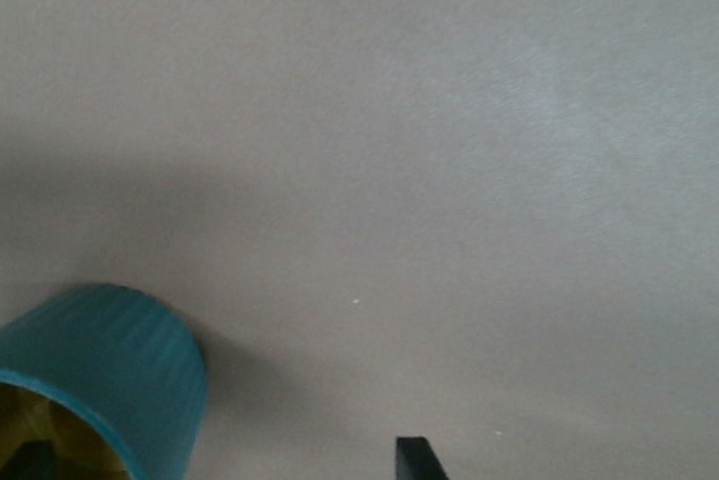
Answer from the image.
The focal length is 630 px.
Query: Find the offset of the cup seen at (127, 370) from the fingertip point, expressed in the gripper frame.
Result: 2.7 centimetres left, 1.9 centimetres up and 1.1 centimetres forward
